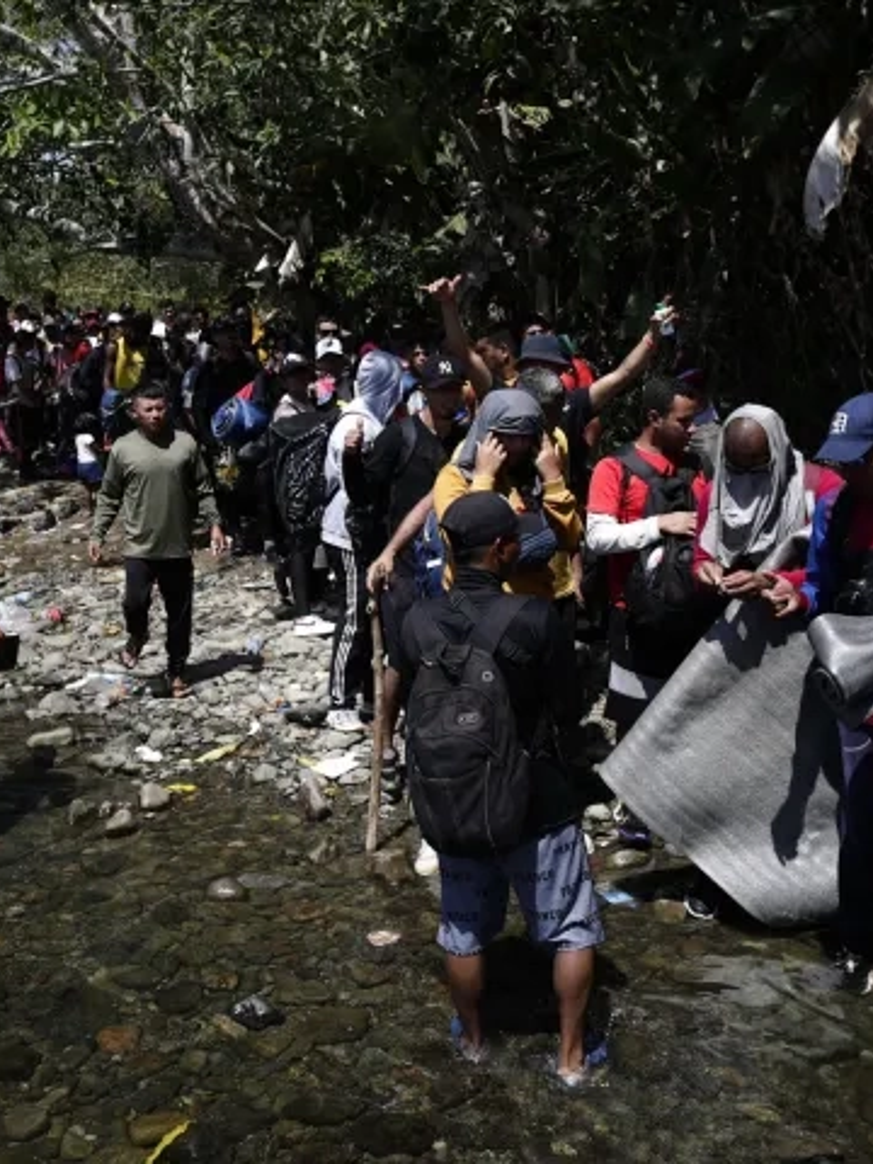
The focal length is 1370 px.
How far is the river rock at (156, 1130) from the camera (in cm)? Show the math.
Edges: (129, 1135), (191, 1121)
Physical span ~ 17.7 cm
Apparent span = sqrt((191 - 129)**2 + (1135 - 1121)**2) = 64 px
Depth = focal length * physical span / apparent span = 1370 * 17.7 / 64 = 378.9 cm
